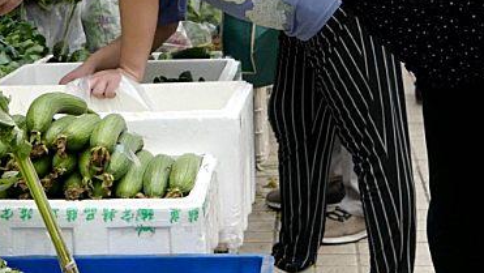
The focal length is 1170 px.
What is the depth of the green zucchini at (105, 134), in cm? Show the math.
Opposite edges: (119, 114), (96, 148)
Real size ~ 10.0 cm
Size in the image = sqrt((119 - 96)**2 + (148 - 114)**2) = 41 px
Depth = focal length * real size / size in the image = 1170 * 10.0 / 41 = 285.4 cm
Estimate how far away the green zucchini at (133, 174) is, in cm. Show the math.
Opposite edges: (143, 152), (129, 198)
Real size ~ 11.4 cm
Size in the image = sqrt((143 - 129)**2 + (198 - 152)**2) = 48 px
Depth = focal length * real size / size in the image = 1170 * 11.4 / 48 = 277.9 cm
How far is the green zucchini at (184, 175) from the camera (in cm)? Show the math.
Opposite edges: (189, 153), (177, 197)
Real size ~ 10.8 cm
Size in the image = sqrt((189 - 177)**2 + (197 - 153)**2) = 46 px
Depth = focal length * real size / size in the image = 1170 * 10.8 / 46 = 274.7 cm
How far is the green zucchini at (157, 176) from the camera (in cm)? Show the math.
Opposite edges: (160, 154), (152, 198)
Real size ~ 10.6 cm
Size in the image = sqrt((160 - 152)**2 + (198 - 154)**2) = 45 px
Depth = focal length * real size / size in the image = 1170 * 10.6 / 45 = 275.6 cm
